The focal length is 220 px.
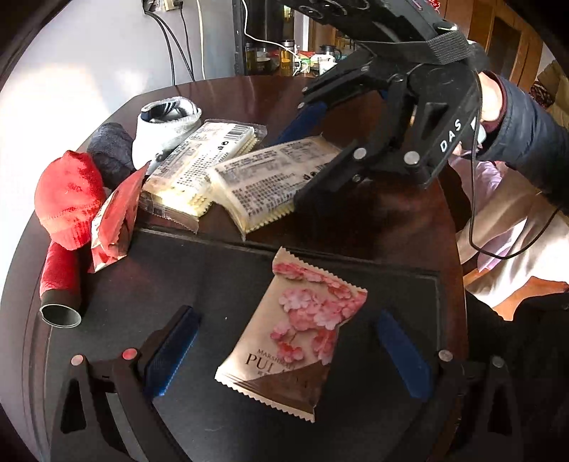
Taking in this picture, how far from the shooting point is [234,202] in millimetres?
121

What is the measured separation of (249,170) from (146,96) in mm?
437

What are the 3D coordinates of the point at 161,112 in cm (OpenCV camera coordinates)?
(-10.6, -11.2, 13.9)

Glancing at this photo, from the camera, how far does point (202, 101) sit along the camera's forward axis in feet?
0.854

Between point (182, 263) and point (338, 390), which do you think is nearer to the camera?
point (338, 390)

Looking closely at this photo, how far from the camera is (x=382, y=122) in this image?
0.090 metres

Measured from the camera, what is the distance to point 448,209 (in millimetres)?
151

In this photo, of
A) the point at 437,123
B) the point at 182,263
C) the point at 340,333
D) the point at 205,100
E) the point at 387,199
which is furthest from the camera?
the point at 205,100

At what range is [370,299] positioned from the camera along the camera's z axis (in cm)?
11.6

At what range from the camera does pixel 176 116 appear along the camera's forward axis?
15.6 cm

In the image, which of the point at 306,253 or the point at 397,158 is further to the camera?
the point at 306,253

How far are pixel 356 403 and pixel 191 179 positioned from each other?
0.576 ft

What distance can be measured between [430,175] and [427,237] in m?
0.078

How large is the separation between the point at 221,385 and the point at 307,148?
6.59 inches

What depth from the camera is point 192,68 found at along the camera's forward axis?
495 mm

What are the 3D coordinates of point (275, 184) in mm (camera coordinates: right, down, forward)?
(-6, -36, 132)

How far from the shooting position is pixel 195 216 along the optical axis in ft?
0.456

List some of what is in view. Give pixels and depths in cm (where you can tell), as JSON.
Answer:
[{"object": "red sock roll", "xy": [68, 192]}, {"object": "dark grey sock roll", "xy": [110, 149], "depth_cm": 12.8}, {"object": "pink-flowered marshmallow packet", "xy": [295, 338], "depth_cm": 10.0}, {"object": "small red snack packet", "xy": [114, 220], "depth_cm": 9.4}, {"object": "shallow black tray", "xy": [178, 270], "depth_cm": 12.7}]
